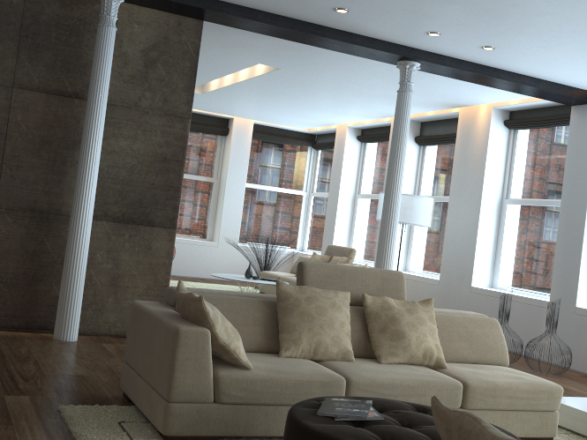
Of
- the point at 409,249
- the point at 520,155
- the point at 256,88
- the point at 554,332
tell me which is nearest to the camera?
the point at 554,332

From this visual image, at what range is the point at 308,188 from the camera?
50.6 ft

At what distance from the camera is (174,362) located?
12.8 feet

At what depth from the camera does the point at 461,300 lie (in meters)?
10.2

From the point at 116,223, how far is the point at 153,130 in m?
0.88

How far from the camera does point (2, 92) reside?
635 cm

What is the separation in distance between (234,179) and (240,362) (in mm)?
10506

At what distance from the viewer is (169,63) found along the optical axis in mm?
6924

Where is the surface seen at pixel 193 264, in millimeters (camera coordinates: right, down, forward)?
(-1808, 798, 14183)

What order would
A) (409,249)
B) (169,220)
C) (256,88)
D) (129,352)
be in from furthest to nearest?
(409,249) > (256,88) > (169,220) > (129,352)

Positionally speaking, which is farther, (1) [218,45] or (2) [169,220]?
(1) [218,45]

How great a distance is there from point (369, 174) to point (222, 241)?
3.01 m

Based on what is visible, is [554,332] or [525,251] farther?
[525,251]

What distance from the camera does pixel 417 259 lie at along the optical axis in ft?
38.8

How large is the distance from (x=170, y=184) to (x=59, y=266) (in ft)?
3.91

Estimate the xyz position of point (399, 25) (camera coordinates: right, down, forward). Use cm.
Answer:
(92, -169, 674)

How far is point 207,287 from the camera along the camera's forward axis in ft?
41.1

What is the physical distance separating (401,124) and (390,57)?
656 mm

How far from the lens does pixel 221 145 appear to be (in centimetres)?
1468

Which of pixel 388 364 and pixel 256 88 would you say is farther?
pixel 256 88

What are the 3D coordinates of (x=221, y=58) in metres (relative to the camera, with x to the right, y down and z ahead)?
(-0.85, -1.89, 9.10)

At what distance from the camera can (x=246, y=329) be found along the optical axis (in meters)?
4.63

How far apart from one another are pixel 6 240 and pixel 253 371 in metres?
3.21
